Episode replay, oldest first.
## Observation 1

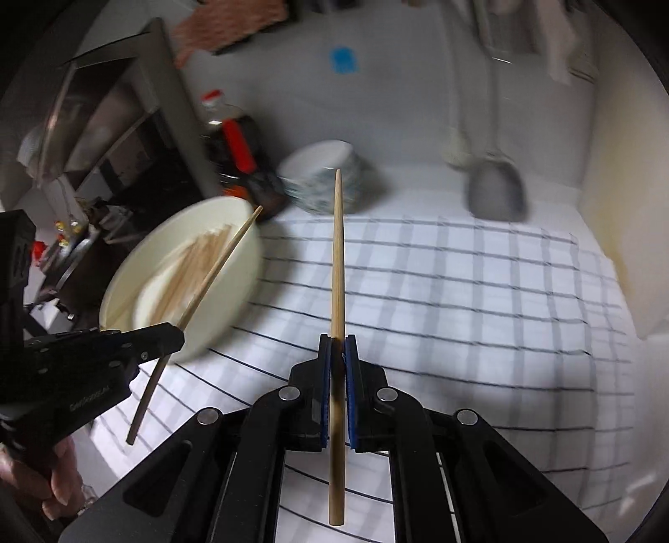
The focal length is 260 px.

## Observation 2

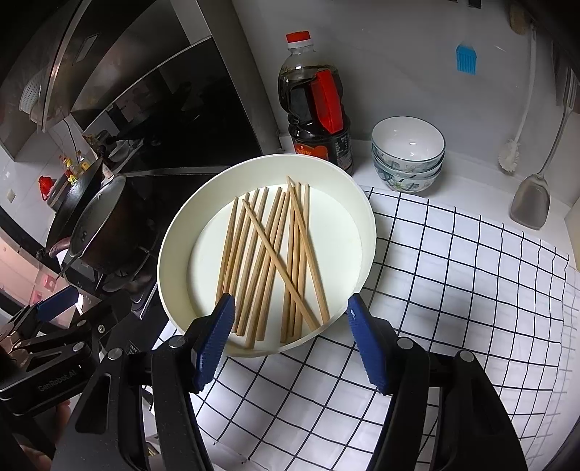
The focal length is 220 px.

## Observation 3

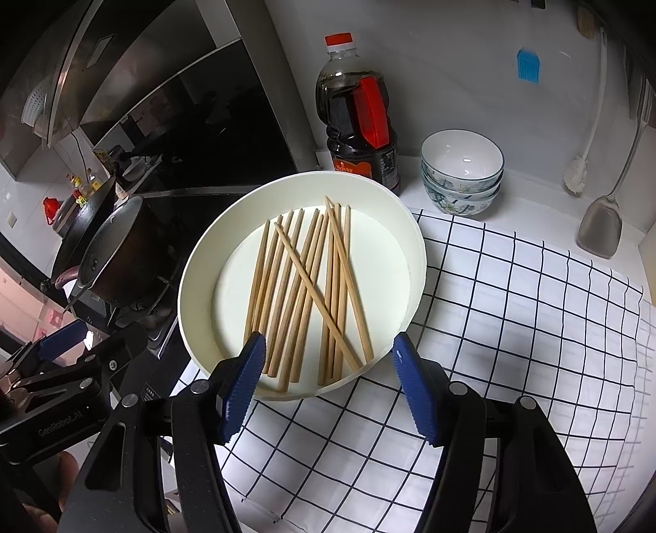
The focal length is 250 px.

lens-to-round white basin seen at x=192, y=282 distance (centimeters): 30
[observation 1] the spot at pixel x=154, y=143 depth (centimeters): 37
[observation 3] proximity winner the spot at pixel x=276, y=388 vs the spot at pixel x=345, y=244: spot at pixel x=276, y=388
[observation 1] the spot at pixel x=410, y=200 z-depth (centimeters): 39
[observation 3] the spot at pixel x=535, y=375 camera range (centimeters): 20
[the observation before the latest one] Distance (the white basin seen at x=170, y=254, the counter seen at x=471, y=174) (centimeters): 54
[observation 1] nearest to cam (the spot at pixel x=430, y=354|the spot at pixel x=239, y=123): spot at pixel x=430, y=354
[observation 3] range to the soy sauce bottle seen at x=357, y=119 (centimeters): 27
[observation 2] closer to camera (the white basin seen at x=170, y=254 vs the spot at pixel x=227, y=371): spot at pixel x=227, y=371
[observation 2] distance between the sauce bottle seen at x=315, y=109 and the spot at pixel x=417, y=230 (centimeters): 23
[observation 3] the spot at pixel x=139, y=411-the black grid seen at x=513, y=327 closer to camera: spot at pixel x=139, y=411
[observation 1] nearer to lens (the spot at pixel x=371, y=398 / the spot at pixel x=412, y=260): spot at pixel x=371, y=398
